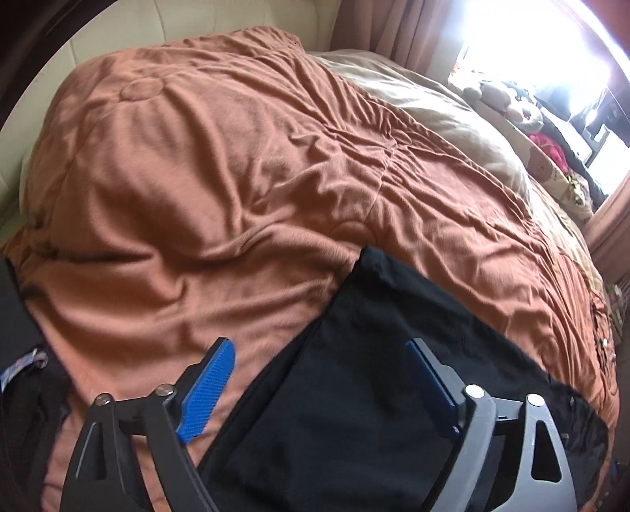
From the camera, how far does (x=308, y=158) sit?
0.276 m

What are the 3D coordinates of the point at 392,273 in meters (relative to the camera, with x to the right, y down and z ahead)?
(0.076, 0.001, 0.231)

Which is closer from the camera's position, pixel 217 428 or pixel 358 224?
pixel 217 428

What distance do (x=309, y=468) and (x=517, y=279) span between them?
380 mm

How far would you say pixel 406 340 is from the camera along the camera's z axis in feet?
0.664

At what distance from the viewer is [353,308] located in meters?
0.213

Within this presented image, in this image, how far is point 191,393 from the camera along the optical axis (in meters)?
0.069

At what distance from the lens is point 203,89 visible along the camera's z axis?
192mm

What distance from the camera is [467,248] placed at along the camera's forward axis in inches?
10.91

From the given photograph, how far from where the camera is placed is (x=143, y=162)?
156mm

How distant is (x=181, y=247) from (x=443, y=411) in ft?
0.728

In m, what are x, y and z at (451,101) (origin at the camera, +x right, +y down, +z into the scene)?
(0.491, -0.619, 0.609)

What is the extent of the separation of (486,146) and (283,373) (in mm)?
717

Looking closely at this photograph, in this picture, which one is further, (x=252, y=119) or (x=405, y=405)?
(x=252, y=119)

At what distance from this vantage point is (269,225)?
231mm

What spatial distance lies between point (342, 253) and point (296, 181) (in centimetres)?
9.5

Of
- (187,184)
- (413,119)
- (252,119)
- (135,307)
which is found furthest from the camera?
(413,119)
